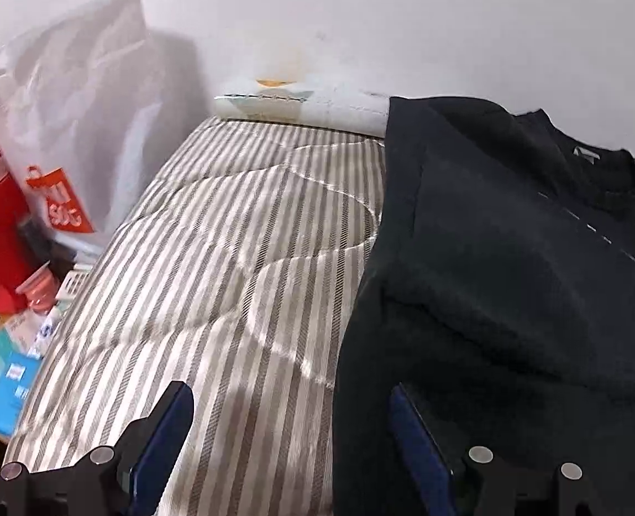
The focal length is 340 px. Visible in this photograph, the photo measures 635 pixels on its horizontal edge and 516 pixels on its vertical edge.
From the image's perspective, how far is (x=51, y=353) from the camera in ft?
0.453

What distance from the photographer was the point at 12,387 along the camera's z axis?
20.7 cm

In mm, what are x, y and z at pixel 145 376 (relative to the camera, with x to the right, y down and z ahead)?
(-81, 55, 139)

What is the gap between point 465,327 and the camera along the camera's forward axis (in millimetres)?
156

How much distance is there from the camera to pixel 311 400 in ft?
0.469

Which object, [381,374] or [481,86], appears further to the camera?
[481,86]

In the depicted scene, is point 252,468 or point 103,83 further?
point 103,83

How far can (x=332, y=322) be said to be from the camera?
175mm

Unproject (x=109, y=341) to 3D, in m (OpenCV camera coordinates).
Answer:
(-0.108, 0.041, 0.149)

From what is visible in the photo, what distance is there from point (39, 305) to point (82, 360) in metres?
0.298

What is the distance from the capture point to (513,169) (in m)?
0.312

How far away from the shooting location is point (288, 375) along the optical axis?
15.0 centimetres

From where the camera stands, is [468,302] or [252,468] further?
[468,302]

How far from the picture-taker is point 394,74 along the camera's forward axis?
0.334 metres

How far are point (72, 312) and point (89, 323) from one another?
0.060 ft

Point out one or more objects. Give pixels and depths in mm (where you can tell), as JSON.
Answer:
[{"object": "striped bed", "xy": [209, 291], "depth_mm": 180}, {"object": "white pillow", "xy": [297, 100], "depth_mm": 320}, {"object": "black sweatshirt", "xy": [535, 313]}]

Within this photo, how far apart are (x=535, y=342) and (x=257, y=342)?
5.76 inches

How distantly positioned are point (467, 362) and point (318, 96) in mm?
285
